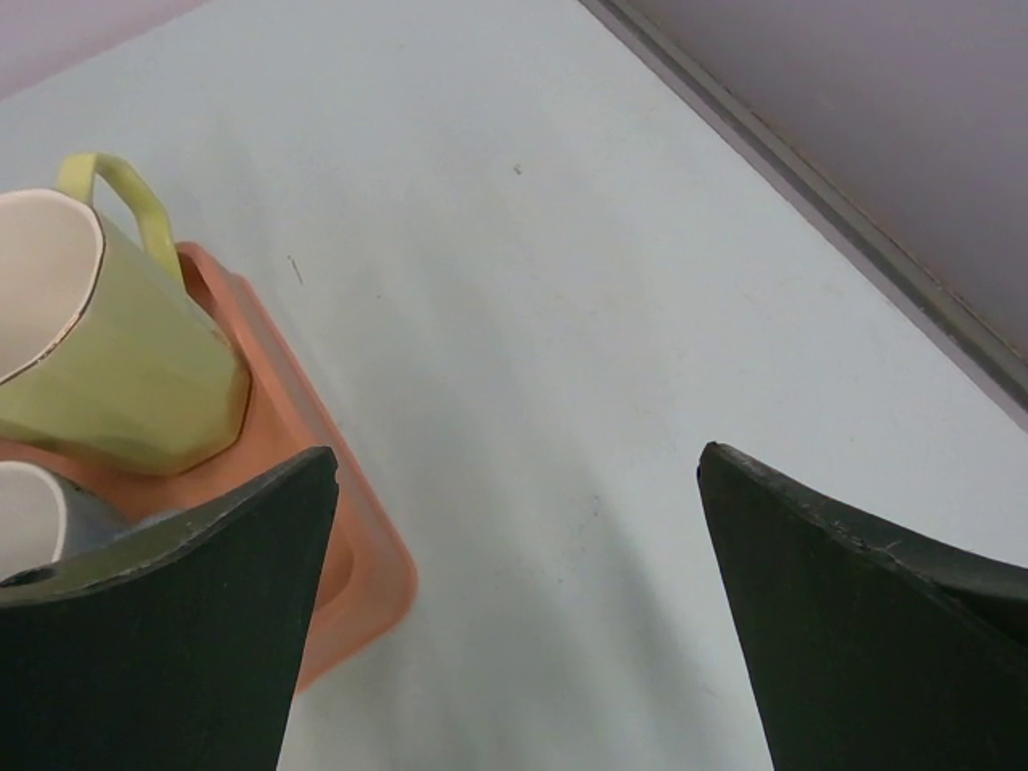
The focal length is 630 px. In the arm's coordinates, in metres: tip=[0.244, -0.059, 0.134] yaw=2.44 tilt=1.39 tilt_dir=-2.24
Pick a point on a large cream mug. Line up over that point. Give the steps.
Large cream mug: pixel (122, 378)
Going straight down, the gripper lands at: (573, 570)
Offset right in the picture ≈ -0.143 m
Offset up in the picture ≈ 0.051 m
Picture right, in the arm's axes = (cos(yaw), sin(yaw)) = (cos(2.44), sin(2.44)) = (-0.764, 0.645)
Picture up, in the arm's axes = (-sin(yaw), cos(yaw)) = (-0.645, -0.764)
Move = offset right · picture right + offset up · picture up = -0.143 · (-0.764, 0.645) + 0.051 · (-0.645, -0.764) = (0.076, -0.131) m
Goal = tip + move = (0.244, -0.059) + (0.076, -0.131) = (0.320, -0.190) m
Length of the move = √(0.076² + (-0.131)²) = 0.151 m
Lined up already (within 0.02 m)? 0.151 ≥ 0.02, so no
